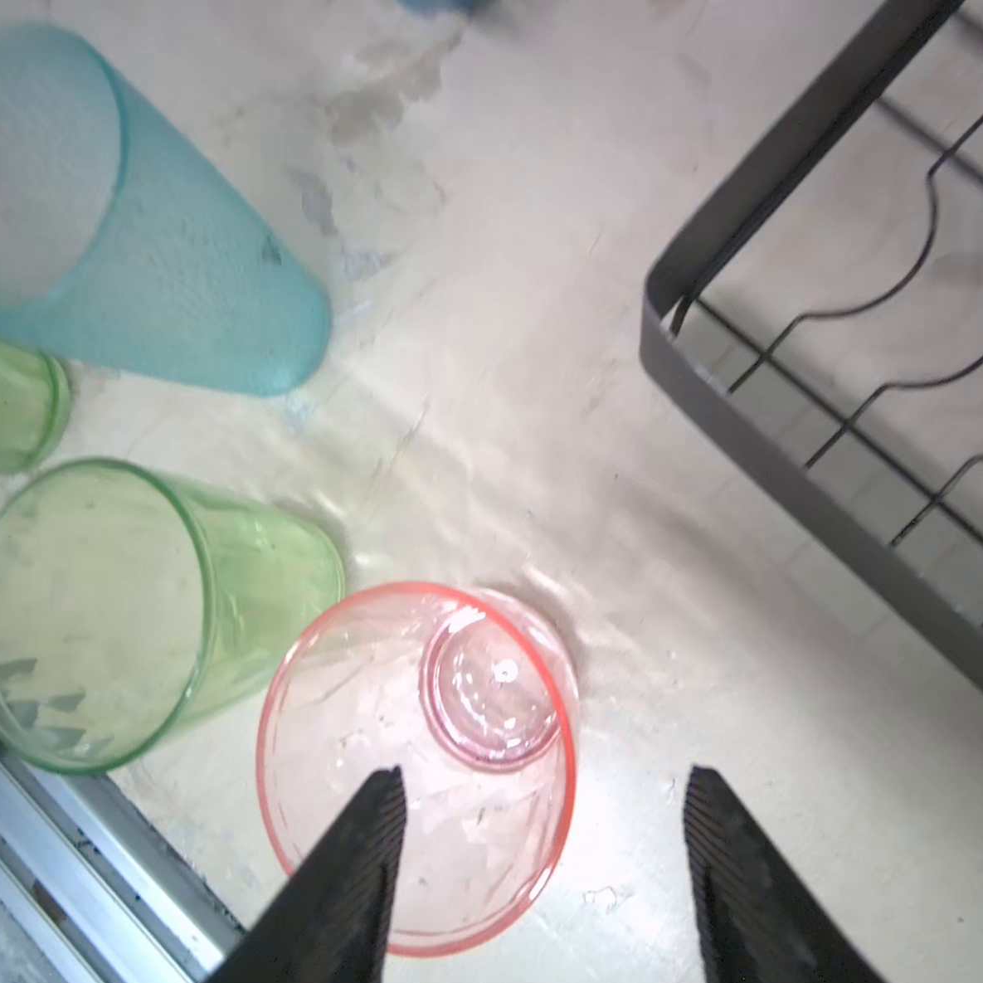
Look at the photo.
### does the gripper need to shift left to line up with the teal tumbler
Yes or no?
yes

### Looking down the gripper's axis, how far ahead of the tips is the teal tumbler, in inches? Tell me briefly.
The along-axis distance from the fingertips to the teal tumbler works out to 3.8 inches.

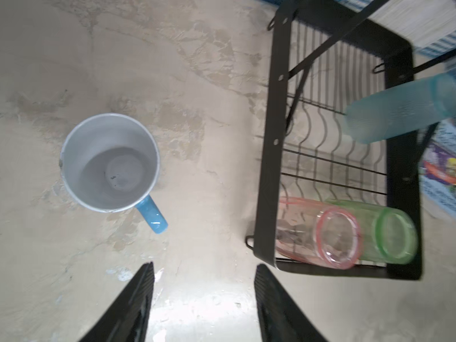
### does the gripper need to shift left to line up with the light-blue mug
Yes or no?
yes

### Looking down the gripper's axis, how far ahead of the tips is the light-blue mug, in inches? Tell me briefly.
The along-axis distance from the fingertips to the light-blue mug works out to 7.0 inches.

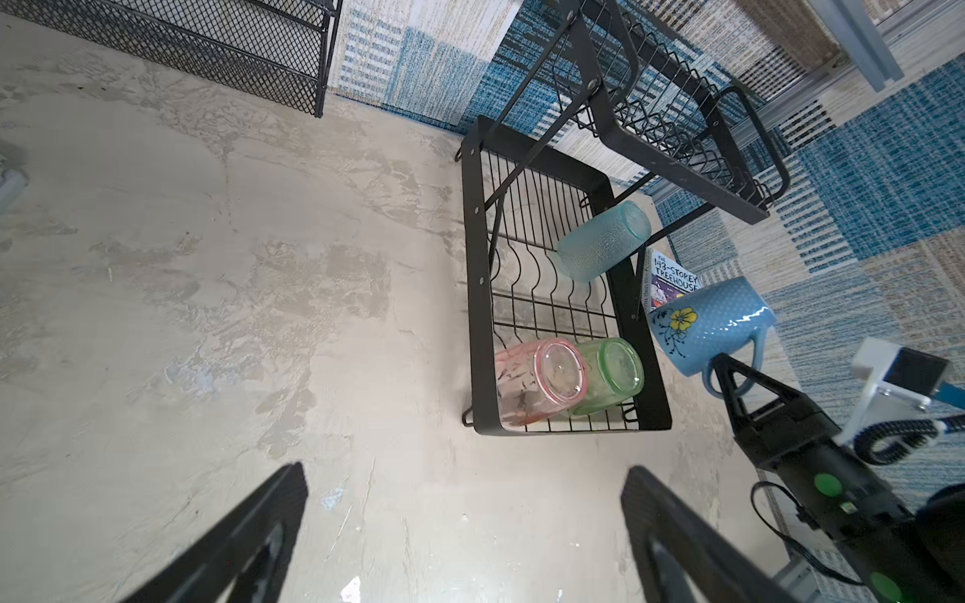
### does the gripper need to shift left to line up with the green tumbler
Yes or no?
no

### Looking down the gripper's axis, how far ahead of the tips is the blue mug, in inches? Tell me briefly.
The along-axis distance from the fingertips to the blue mug works out to 10.0 inches.

